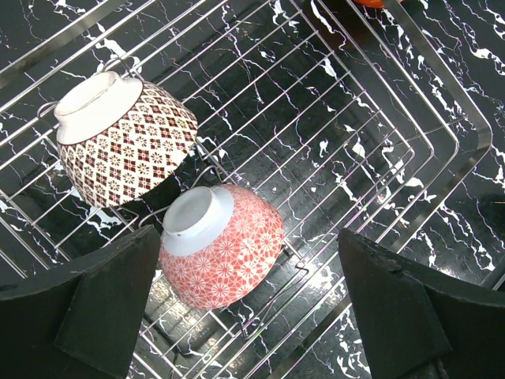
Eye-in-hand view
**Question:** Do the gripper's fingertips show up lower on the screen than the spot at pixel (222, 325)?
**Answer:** no

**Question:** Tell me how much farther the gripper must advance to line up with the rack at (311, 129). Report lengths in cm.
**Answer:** 22.1

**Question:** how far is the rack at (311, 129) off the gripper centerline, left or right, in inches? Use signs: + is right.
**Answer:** 2.8

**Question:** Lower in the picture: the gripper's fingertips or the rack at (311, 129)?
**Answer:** the gripper's fingertips

